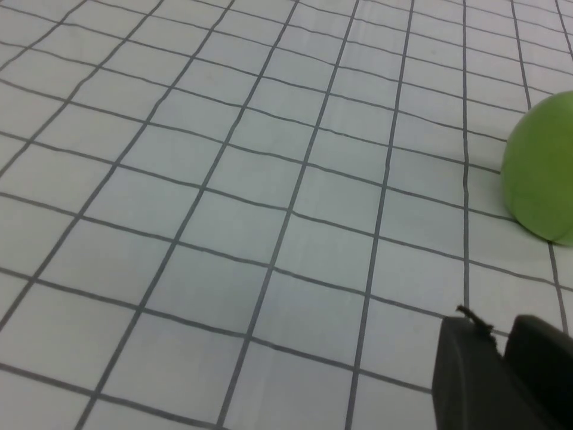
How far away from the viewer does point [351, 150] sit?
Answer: It's roughly 323 mm from the lens.
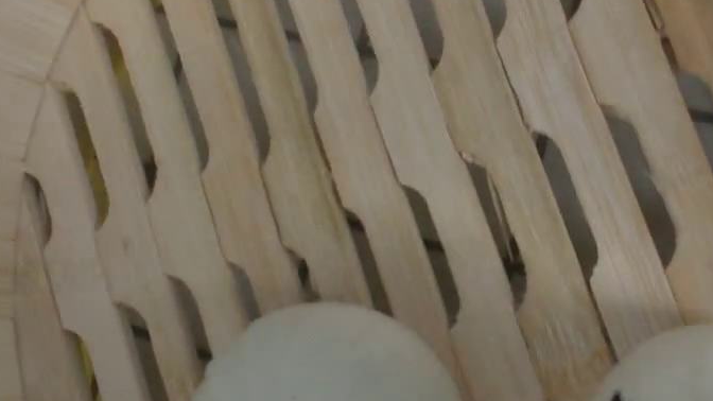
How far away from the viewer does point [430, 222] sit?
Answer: It's roughly 195 mm from the lens.
